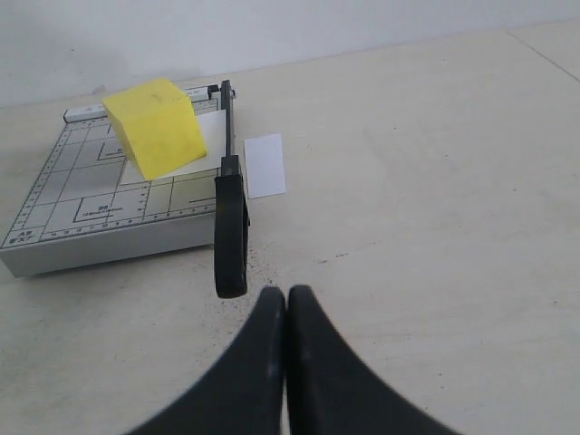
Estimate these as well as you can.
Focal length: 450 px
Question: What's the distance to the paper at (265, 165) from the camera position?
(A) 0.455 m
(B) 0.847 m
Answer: A

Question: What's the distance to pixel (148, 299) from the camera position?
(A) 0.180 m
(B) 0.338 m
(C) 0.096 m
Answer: B

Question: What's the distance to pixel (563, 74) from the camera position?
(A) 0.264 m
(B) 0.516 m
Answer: B

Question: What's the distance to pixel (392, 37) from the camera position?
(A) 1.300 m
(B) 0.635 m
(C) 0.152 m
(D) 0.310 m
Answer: B

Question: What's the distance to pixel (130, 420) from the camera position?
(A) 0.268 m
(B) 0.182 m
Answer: A

